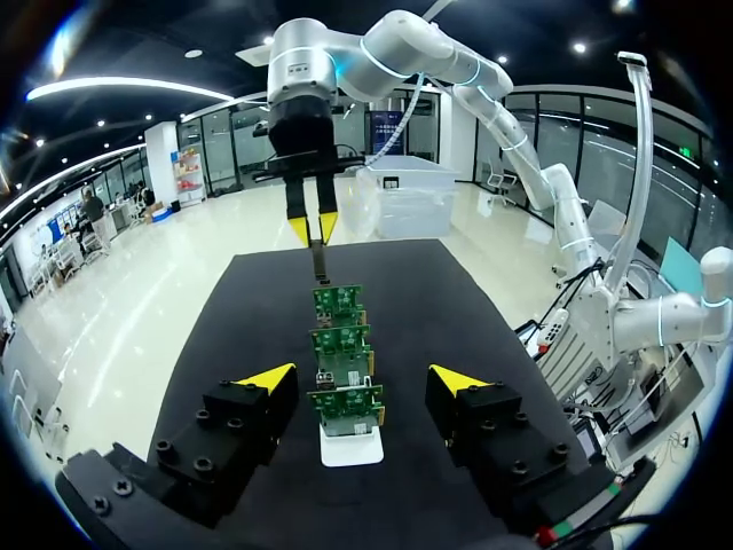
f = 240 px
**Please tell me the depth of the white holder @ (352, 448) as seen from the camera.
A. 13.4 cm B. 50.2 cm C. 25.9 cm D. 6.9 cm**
C.

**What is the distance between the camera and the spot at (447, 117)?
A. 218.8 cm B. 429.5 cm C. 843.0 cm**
B.

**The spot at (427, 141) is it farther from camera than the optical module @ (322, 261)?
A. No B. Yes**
B.

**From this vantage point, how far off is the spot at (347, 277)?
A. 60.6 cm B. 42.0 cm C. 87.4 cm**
A.

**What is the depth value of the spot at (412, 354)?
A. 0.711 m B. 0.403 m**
B.

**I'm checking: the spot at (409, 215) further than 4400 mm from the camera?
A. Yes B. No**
B.

